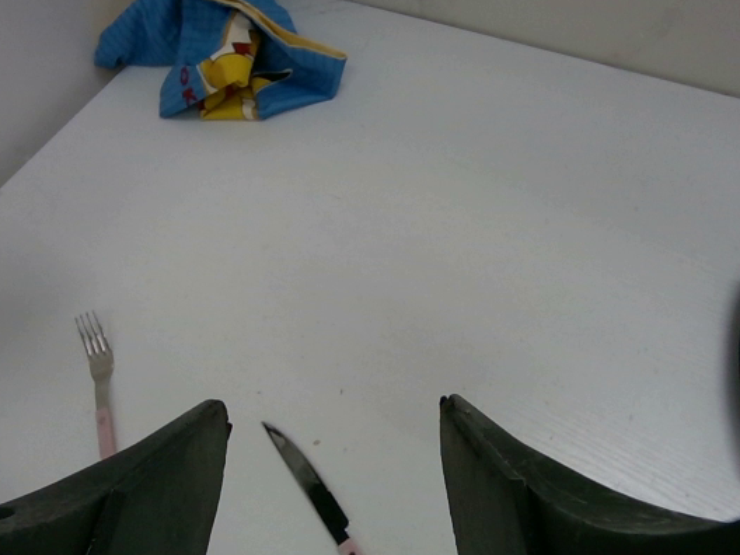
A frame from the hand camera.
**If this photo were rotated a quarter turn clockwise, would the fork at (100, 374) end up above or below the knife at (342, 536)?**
above

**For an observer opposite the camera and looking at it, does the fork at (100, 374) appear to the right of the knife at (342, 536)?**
yes

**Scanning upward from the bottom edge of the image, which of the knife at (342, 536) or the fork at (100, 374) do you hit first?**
the knife

